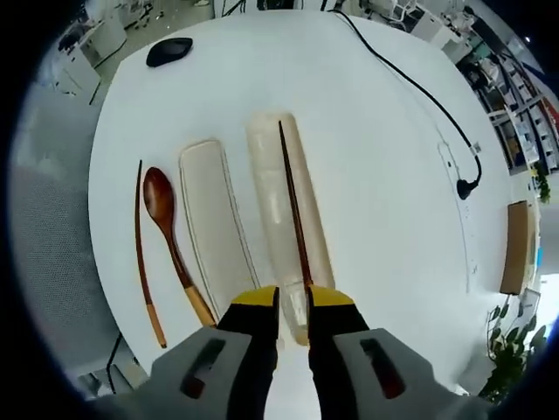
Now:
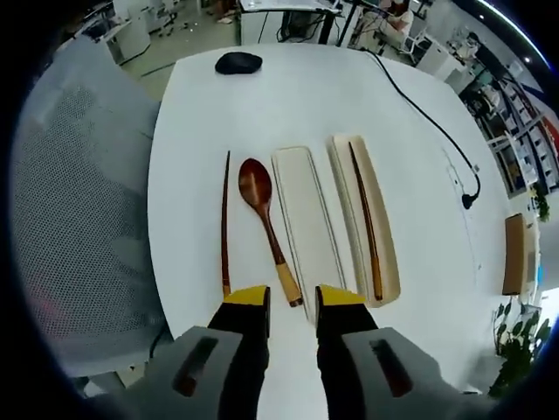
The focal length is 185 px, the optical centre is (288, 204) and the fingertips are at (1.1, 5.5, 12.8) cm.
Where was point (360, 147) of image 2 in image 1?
[291, 125]
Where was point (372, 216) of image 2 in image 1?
[301, 206]
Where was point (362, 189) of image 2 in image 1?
[290, 175]
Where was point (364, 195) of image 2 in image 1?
[291, 183]
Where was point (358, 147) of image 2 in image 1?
[290, 125]
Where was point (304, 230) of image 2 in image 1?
[212, 241]
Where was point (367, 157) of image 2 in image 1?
[297, 137]
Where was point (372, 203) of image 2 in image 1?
[302, 190]
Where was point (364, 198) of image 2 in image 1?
[292, 186]
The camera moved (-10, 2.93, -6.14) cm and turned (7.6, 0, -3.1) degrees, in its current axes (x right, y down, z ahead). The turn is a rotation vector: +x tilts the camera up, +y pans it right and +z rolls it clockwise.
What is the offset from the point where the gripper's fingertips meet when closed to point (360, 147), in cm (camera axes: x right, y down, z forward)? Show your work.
Same point in image 1: (291, 125)
Lens distortion: too large to triangulate
Depth ≈ 25.4 cm
Right of the camera ≈ 10.8 cm
Down from the camera ≈ -8.6 cm
From the fingertips = (right, down, depth) − fingertips = (10.8, -8.6, 25.4) − (1.1, 5.5, 12.8) = (9.7, -14.1, 12.6) cm
If I closed now, would that point be between the fingertips? no
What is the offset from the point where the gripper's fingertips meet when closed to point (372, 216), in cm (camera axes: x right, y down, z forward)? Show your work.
Same point in image 1: (301, 206)
Lens distortion: too large to triangulate
Depth ≈ 23.1 cm
Right of the camera ≈ 11.3 cm
Down from the camera ≈ 1.6 cm
From the fingertips = (right, down, depth) − fingertips = (11.3, 1.6, 23.1) − (1.1, 5.5, 12.8) = (10.2, -3.9, 10.3) cm
If I closed now, would that point be between the fingertips? no
